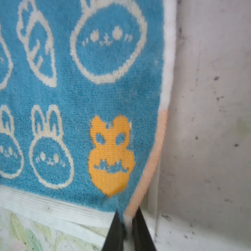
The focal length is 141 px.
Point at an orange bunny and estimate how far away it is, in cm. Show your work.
Pixel: (110, 156)
Edges: (110, 126), (112, 195)
Size in the image = sqrt((112 - 110)**2 + (195 - 126)**2) = 69 px
Actual size ~ 4.9 cm
Depth = focal length * actual size / size in the image = 141 * 4.9 / 69 = 10.0 cm
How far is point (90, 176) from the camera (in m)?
0.11
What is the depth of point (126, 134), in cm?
9.4
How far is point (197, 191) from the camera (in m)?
0.09
